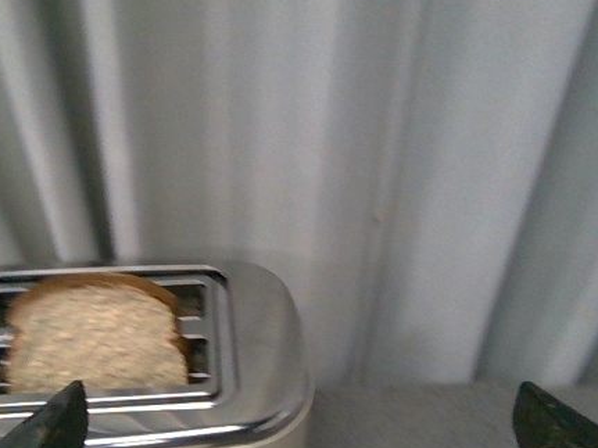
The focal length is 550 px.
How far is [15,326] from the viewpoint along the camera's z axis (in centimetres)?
27.9

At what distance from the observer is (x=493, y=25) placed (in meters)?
0.385

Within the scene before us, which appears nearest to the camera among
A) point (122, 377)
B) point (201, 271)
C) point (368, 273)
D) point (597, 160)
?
point (122, 377)

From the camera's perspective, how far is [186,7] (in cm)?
38.5

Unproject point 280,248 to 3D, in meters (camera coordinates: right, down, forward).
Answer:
(-0.016, 0.022, 0.466)

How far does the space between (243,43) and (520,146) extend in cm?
20.8

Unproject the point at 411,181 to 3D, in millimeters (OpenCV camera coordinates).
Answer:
(91, -34, 470)

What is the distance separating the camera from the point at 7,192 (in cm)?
40.6

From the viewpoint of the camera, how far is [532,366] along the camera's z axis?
0.566 meters

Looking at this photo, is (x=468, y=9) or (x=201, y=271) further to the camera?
(x=468, y=9)

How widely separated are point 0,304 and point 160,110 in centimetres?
17.8

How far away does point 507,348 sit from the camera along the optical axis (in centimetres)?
57.2

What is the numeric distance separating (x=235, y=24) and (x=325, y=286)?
0.735ft

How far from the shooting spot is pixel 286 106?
0.403m

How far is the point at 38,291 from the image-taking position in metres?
0.277

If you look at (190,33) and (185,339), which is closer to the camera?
(185,339)

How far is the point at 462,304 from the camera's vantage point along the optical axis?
1.619 feet

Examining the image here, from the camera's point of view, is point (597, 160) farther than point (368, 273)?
No

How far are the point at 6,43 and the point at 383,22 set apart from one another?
246mm

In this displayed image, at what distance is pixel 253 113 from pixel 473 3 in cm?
16.5

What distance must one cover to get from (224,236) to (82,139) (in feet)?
0.472

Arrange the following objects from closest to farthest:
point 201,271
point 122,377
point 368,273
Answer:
point 122,377 → point 201,271 → point 368,273

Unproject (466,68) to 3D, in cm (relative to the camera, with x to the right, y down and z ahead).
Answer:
(11.6, -10.7, 40.7)
